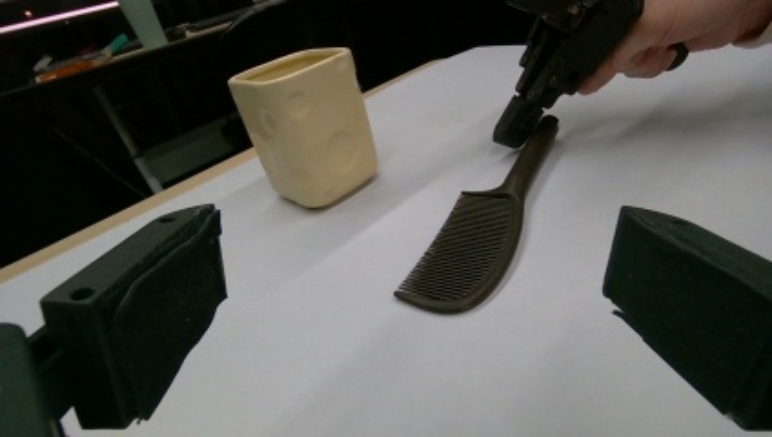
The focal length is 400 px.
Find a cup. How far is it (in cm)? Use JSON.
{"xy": [295, 95], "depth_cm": 27.6}
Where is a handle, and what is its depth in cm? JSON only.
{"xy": [538, 148], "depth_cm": 31.7}
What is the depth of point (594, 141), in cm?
33.5
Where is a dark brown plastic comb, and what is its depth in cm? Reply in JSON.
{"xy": [452, 281], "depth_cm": 22.6}
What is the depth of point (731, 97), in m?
0.352
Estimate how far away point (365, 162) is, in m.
0.335
